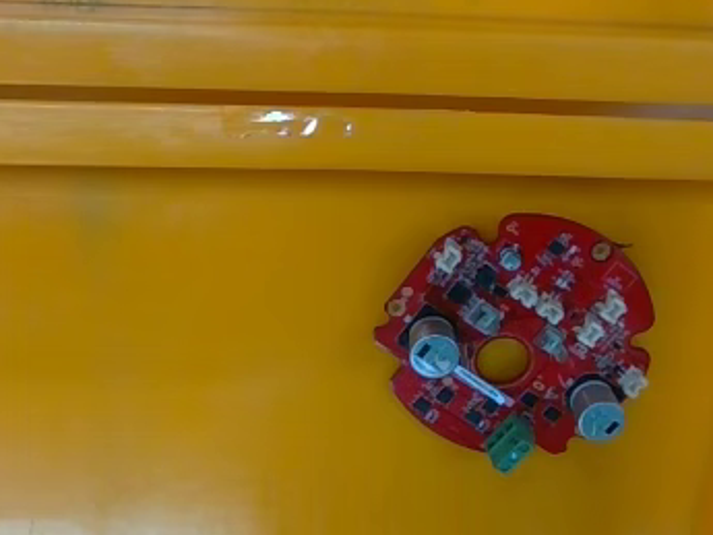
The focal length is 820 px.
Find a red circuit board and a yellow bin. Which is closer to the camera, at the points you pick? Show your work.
Red circuit board: at (579, 269), depth: about 26.6 cm
Yellow bin: at (180, 54), depth: about 19.2 cm
Depths: 19.2 < 26.6
Answer: yellow bin
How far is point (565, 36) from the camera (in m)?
0.20
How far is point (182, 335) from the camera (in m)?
0.28
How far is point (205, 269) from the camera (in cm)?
26.9
